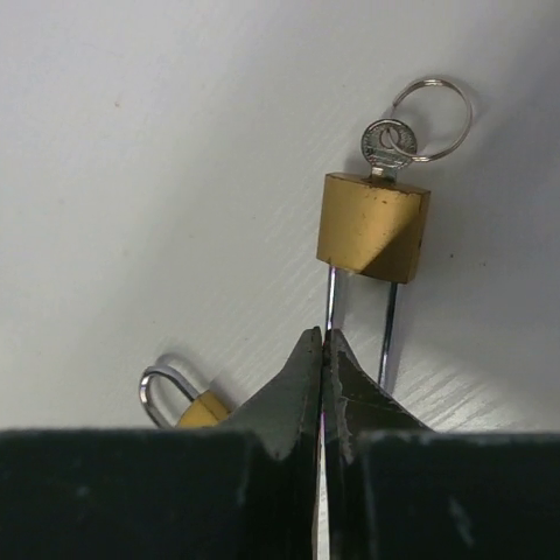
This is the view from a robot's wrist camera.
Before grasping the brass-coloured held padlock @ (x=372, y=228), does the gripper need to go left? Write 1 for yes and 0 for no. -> 0
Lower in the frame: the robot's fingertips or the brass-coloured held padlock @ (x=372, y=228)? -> the robot's fingertips
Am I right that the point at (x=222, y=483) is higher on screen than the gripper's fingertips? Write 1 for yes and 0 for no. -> 0
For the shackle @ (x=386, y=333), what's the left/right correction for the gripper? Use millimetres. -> right: 20 mm
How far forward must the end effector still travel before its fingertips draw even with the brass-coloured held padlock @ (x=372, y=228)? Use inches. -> 0.5 in
